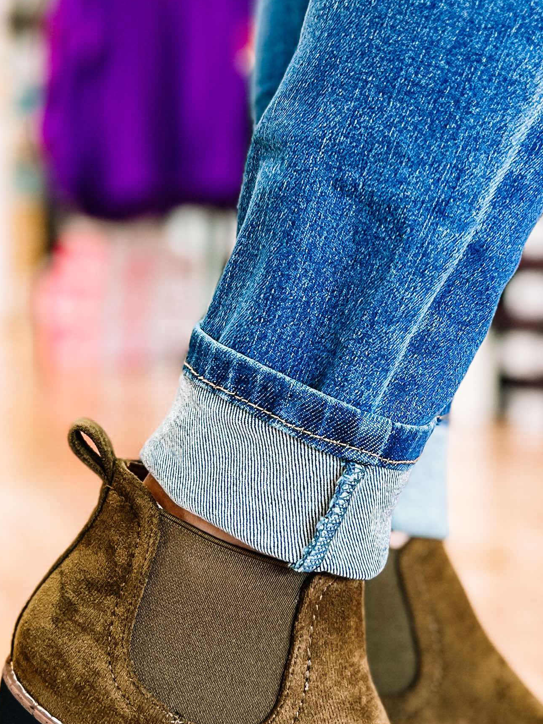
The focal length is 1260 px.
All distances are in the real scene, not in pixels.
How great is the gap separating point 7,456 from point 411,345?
1353 mm

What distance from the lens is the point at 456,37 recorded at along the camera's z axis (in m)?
0.38

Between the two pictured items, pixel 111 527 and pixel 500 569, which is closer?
pixel 111 527

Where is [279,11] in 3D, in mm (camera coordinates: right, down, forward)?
(5, -164, 603)

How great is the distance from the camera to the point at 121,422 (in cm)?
208

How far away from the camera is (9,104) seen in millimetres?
5612

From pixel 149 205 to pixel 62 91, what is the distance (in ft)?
1.19

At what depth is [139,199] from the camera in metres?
3.33

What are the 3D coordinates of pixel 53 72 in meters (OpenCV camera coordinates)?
(-0.56, -0.75, 3.38)

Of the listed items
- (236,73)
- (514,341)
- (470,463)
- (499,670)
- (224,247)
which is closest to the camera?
(499,670)

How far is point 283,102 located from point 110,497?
151 millimetres

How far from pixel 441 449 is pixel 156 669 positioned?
162mm

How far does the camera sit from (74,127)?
3337mm

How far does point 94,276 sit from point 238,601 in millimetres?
3327

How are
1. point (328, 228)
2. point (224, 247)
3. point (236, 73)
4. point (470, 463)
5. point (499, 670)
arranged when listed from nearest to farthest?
point (328, 228)
point (499, 670)
point (470, 463)
point (236, 73)
point (224, 247)

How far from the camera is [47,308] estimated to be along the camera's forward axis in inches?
175

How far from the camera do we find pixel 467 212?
395 mm

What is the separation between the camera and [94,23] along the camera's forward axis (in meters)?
3.32

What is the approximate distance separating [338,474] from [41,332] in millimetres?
4394

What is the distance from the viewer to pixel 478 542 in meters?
1.22

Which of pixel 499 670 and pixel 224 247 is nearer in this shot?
pixel 499 670

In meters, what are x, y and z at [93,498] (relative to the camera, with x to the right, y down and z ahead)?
(-0.19, 0.15, 1.39)

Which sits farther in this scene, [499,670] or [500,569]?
[500,569]
